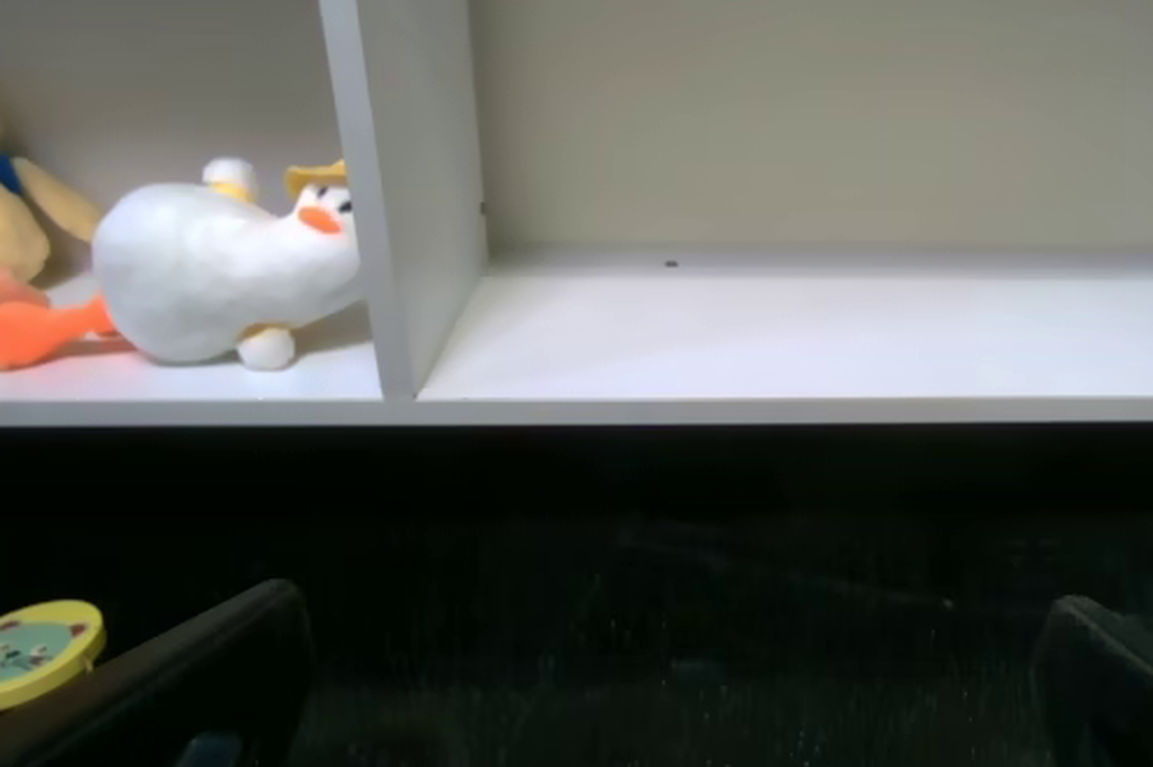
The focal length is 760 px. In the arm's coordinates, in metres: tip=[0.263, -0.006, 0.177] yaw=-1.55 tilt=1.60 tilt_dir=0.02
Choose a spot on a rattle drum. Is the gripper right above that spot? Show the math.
Rattle drum: at (17, 644)
Spot straight below the gripper: below the picture
Offset right in the picture ≈ -0.258 m
Offset up in the picture ≈ 0.131 m
Picture right, in the arm's axes = (cos(yaw), sin(yaw)) = (cos(-1.55), sin(-1.55)) = (0.021, -1.000)
Picture up, in the arm's axes = (-sin(yaw), cos(yaw)) = (1.000, 0.021)
Move = offset right · picture right + offset up · picture up = -0.258 · (0.021, -1.000) + 0.131 · (1.000, 0.021) = (0.126, 0.261) m
Target = tip + move = (0.263, -0.006) + (0.126, 0.261) = (0.389, 0.255) m
Length of the move = √(0.126² + 0.261²) = 0.290 m
Lined up (within 0.02 m)? 0.290 ≥ 0.02, so no
